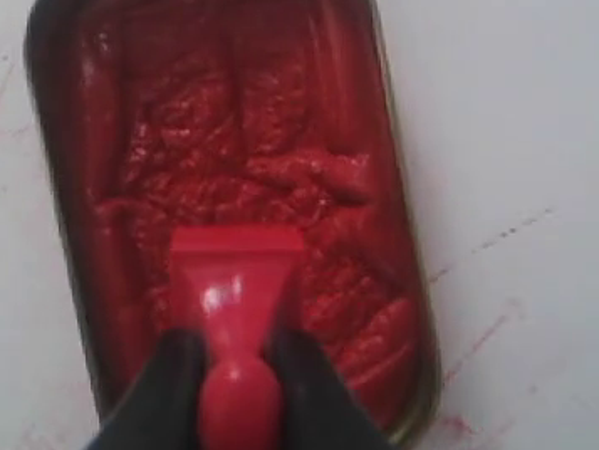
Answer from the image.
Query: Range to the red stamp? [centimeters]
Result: around 11.9 centimeters
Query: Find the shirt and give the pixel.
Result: I don't see the shirt anywhere in the frame.
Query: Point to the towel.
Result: I don't see any towel in this image.
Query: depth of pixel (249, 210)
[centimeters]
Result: around 20.4 centimeters
